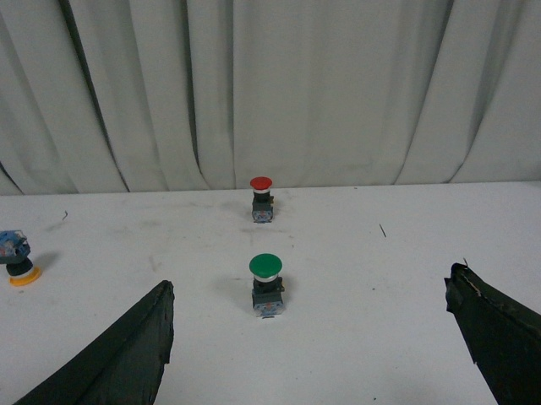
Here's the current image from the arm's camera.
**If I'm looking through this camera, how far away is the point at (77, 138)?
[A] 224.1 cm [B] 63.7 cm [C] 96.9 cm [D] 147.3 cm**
[B] 63.7 cm

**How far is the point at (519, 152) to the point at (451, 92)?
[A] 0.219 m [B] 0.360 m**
[A] 0.219 m

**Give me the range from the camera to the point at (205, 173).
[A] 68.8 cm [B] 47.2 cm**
[A] 68.8 cm

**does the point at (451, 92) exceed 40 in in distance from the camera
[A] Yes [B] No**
[B] No

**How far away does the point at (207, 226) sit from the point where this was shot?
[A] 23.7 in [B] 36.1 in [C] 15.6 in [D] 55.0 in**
[A] 23.7 in

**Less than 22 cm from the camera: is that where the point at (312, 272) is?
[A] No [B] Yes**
[A] No

